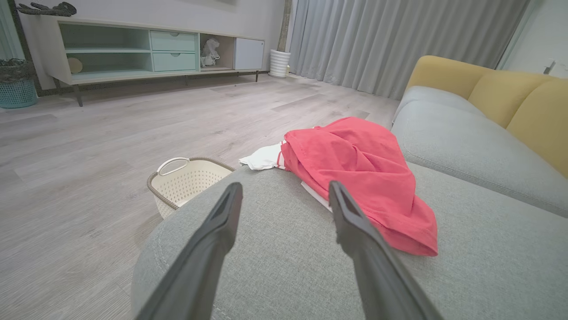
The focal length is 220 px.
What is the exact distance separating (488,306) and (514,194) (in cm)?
51.9

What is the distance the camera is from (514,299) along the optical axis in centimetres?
20.7

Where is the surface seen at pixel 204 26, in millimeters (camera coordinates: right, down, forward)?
(-829, -1498, 2228)

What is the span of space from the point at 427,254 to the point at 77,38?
2060 mm

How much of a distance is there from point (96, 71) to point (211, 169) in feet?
4.572

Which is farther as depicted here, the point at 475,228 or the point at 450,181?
the point at 450,181

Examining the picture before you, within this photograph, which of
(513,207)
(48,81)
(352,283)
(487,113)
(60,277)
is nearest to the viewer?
(352,283)

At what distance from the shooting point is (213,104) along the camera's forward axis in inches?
69.78

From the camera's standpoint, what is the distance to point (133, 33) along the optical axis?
1.551 metres

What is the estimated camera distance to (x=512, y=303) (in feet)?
0.667

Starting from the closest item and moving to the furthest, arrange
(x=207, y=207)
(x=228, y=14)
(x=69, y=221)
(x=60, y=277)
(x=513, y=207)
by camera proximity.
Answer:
(x=207, y=207) < (x=513, y=207) < (x=60, y=277) < (x=69, y=221) < (x=228, y=14)

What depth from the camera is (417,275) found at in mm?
223

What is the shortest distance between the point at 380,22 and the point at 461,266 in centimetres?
384.0

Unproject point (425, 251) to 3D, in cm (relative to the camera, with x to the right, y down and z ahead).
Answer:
(15.2, 8.8, 22.8)

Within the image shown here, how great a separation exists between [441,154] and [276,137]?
0.942 m

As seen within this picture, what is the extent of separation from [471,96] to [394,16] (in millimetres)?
1704

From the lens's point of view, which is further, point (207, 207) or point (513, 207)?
point (513, 207)

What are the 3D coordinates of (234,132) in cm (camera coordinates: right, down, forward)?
(-31.1, -23.6, 137.6)

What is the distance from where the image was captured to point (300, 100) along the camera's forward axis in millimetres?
2321

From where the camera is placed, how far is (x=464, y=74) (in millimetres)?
2185

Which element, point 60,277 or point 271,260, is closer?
point 271,260

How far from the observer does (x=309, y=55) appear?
3754 mm

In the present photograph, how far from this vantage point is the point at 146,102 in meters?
1.589
